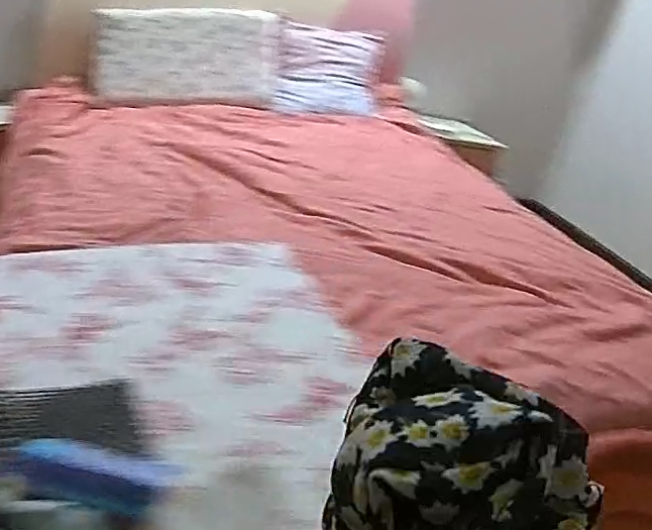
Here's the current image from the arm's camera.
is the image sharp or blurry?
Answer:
Blurry, with motion blur
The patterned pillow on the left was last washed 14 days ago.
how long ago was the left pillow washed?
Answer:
It was last washed 14 days ago.
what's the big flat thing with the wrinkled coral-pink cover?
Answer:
It's a bed.
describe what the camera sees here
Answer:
A bedroom with a bed in a coral-pink cover, two pillows at the head, and some cloths and other items at the near end.
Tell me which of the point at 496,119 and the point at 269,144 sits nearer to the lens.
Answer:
point at 269,144
